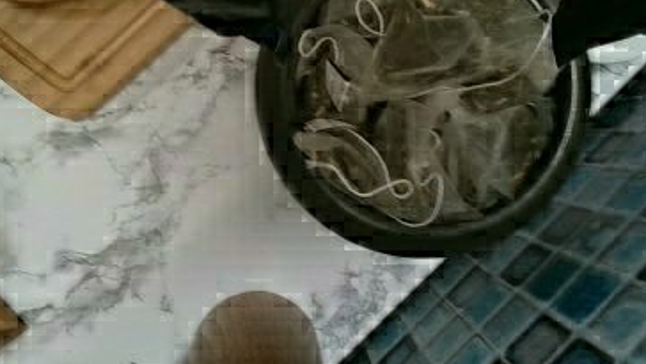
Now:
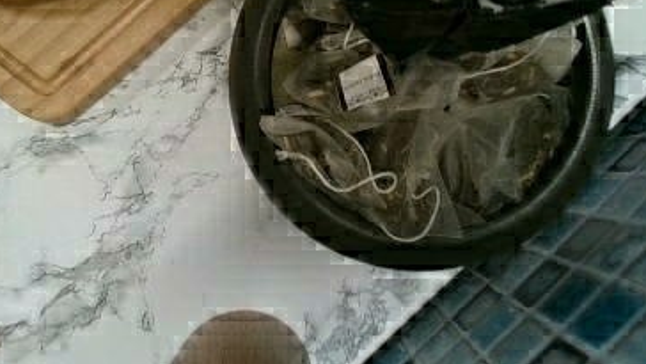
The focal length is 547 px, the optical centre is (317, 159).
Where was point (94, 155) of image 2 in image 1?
[112, 148]
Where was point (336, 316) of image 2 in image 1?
[340, 296]
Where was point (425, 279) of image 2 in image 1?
[420, 262]
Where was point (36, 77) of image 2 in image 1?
[56, 75]
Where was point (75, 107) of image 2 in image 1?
[92, 106]
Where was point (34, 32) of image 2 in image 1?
[53, 32]
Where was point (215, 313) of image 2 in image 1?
[229, 294]
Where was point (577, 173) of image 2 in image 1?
[562, 172]
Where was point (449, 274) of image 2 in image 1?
[440, 259]
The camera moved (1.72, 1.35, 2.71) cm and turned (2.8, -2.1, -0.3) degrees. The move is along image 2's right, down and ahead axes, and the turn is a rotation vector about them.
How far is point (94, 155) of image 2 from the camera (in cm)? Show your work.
Same point in image 1: (112, 148)
Lens distortion: small
With the camera's turn undone = (112, 148) rotated by (-2.8, 2.1, 0.3) degrees = (135, 174)
Parallax in x = 135 - 94 = 41 px
Pixels from centre = 135 - 317 = -182 px
Depth = (focal length × move right - pixels from centre × move ahead) / parallax = (547 × 1.72 - (-182) × 2.71) / 41 = (940.84 - (-493.22)) / 41 = 1434.06 / 41 = 35.0 cm
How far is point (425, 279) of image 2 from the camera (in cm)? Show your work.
Same point in image 1: (420, 262)
Lens distortion: small
With the camera's turn undone = (420, 262) rotated by (-2.8, 2.1, 0.3) degrees = (442, 291)
Parallax in x = 442 - 425 = 17 px
Pixels from centre = 442 - 317 = 125 px
Depth = (focal length × move right - pixels from centre × move ahead) / parallax = (547 × 1.72 - 125 × 2.71) / 17 = (940.84 - 338.75) / 17 = 602.09 / 17 = 35.4 cm
